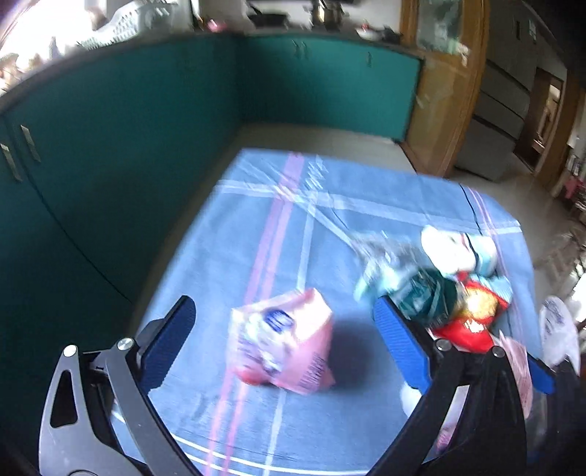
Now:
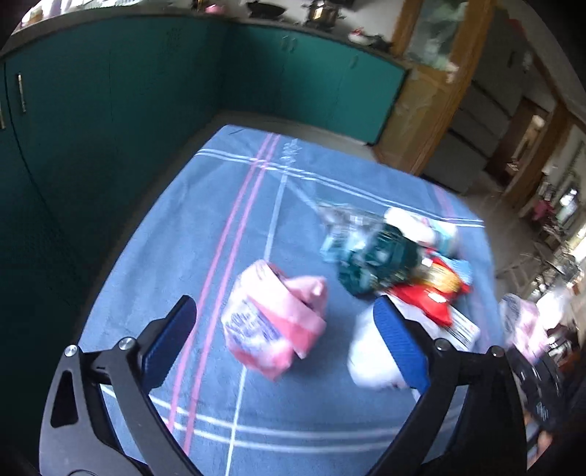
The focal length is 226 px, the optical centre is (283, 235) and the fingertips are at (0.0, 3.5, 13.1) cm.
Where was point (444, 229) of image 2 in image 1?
[483, 247]
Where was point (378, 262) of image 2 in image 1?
[415, 311]
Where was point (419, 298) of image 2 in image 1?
[459, 334]
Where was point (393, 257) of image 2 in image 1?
[432, 307]
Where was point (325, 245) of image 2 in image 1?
[359, 288]
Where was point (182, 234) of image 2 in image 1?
[210, 287]
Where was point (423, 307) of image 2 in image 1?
[463, 342]
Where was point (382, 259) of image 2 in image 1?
[419, 308]
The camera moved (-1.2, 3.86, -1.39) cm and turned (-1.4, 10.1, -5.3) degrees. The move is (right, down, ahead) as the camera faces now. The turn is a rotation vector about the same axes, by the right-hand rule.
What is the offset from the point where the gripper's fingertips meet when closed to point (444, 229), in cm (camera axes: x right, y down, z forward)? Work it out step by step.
In image 1: (483, 247)
Lens distortion: too large to triangulate
Depth by eye ≈ 23.9 cm
Right of the camera ≈ 21.0 cm
Down from the camera ≈ -0.8 cm
Offset = (right, down, depth) - fingertips = (21.0, -0.8, 23.9) - (0.0, 3.5, 13.1) = (21.0, -4.3, 10.8) cm
Would the fingertips close on that exact spot? no
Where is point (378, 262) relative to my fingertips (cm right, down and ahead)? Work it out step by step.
In image 1: (415, 311)
Lens distortion: too large to triangulate
Depth by eye ≈ 16.2 cm
Right of the camera ≈ 7.3 cm
Down from the camera ≈ 2.1 cm
Offset = (right, down, depth) - fingertips = (7.3, 2.1, 16.2) - (0.0, 3.5, 13.1) = (7.3, -1.4, 3.1) cm
Would the fingertips close on that exact spot? no
